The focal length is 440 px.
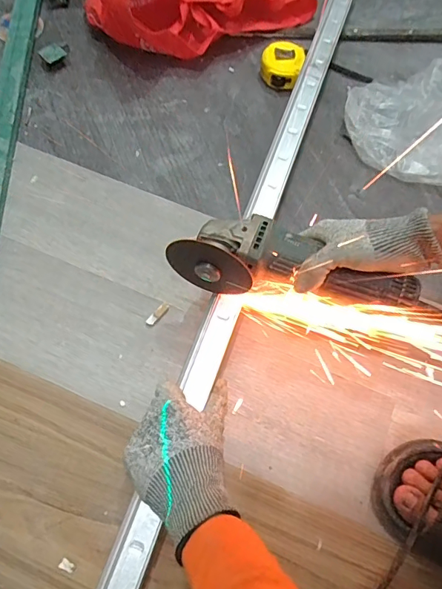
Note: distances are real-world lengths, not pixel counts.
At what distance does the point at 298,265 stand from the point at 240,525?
256mm

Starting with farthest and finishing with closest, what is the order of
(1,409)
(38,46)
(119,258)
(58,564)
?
1. (38,46)
2. (119,258)
3. (1,409)
4. (58,564)

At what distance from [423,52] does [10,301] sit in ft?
2.719

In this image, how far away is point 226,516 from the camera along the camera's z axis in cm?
36.9

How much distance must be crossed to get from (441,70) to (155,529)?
0.790 m

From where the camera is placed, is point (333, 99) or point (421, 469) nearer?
point (421, 469)

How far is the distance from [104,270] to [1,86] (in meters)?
0.362

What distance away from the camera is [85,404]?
1.757 ft

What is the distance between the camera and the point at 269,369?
1.848ft

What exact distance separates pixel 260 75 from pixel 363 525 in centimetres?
70.7

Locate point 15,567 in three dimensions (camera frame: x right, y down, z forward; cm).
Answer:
(-21.9, 29.1, 46.7)

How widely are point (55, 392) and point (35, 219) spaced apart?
256 millimetres

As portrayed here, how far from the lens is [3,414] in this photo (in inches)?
20.85

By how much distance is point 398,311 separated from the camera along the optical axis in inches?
18.17

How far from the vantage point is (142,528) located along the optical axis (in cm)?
43.4

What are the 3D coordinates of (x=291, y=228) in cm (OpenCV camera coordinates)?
(10.4, -9.9, 65.2)

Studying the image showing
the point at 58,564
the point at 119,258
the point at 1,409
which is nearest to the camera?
the point at 58,564

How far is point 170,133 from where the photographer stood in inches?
28.10

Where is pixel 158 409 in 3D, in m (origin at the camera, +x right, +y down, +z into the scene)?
(-0.064, 0.116, 0.445)

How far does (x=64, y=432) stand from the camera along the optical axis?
52.4cm

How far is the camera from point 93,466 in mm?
509

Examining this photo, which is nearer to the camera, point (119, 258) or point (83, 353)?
point (83, 353)

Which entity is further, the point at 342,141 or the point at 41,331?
the point at 342,141
